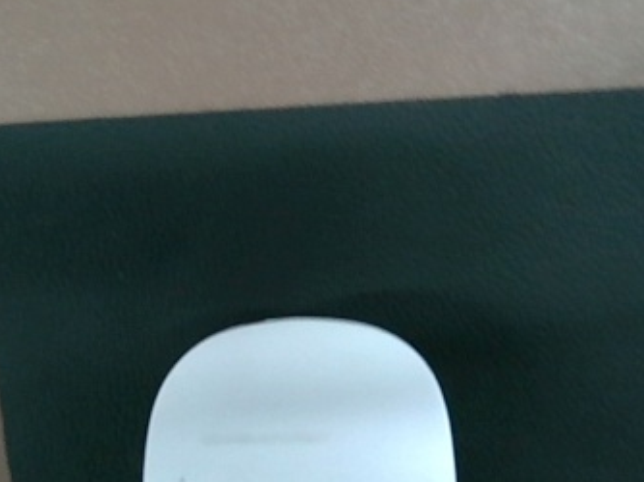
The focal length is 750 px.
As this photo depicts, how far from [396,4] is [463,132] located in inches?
1.16

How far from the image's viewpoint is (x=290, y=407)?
0.461 ft

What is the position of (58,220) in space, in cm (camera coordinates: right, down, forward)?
(-5.7, -0.4, 16.7)

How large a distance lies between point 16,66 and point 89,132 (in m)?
0.02

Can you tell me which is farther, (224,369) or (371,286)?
(371,286)

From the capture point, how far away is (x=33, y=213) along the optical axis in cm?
16.7

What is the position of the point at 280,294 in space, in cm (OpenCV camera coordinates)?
(-0.9, 1.2, 16.7)

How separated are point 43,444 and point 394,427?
8.8 centimetres

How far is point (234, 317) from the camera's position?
0.553 feet

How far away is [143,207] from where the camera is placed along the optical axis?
165 millimetres

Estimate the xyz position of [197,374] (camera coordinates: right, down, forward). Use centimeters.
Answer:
(-2.3, 2.6, 14.2)

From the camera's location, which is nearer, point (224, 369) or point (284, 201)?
point (224, 369)

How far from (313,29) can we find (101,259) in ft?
0.22

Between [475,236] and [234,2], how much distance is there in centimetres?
7.0

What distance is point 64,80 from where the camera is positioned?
6.34 inches

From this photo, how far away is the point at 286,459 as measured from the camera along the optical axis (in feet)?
0.46

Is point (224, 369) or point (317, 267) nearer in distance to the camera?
point (224, 369)

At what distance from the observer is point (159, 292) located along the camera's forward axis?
168mm

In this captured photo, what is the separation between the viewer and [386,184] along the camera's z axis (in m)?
0.16

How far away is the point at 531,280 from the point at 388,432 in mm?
49

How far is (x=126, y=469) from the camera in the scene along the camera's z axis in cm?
17.7
